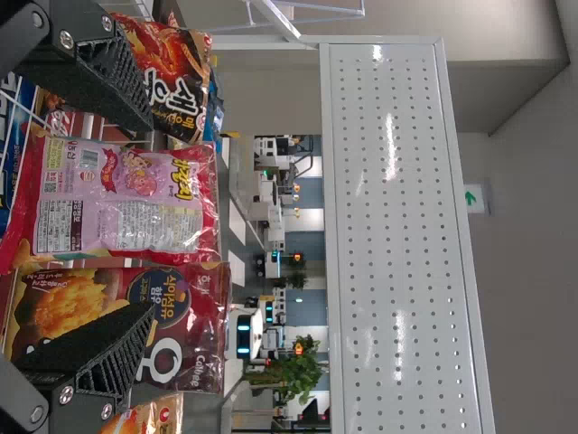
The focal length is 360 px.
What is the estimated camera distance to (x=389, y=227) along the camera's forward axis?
47.0 centimetres

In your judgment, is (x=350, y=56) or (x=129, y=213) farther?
(x=350, y=56)

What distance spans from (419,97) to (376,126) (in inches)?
3.15

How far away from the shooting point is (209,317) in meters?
0.427

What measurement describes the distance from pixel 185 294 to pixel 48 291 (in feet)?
0.465

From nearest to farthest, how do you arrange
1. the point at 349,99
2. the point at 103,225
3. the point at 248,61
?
1. the point at 103,225
2. the point at 349,99
3. the point at 248,61

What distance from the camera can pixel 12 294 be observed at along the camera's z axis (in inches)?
14.71

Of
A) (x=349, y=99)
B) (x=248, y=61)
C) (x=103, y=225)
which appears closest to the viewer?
(x=103, y=225)

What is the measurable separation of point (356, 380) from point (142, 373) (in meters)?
0.245

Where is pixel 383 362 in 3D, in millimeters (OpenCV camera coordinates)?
(109, 179, 429)

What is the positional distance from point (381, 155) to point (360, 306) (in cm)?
20.4

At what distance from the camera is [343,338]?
435 mm

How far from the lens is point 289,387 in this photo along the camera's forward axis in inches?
250.69

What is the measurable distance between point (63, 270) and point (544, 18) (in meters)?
2.357

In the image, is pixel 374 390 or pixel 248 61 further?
pixel 248 61

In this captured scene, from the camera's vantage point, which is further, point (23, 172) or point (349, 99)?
point (349, 99)

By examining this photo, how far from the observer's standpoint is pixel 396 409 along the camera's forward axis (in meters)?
0.417

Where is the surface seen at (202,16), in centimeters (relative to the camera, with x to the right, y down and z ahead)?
(-46.5, -102.4, 182.0)

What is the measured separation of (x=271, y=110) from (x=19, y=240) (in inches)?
80.52

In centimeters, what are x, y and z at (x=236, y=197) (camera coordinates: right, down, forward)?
(-95.4, -29.1, 598.4)

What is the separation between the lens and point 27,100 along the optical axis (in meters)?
0.428

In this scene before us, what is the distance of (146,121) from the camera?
143 mm

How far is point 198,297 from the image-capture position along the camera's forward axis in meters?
0.429
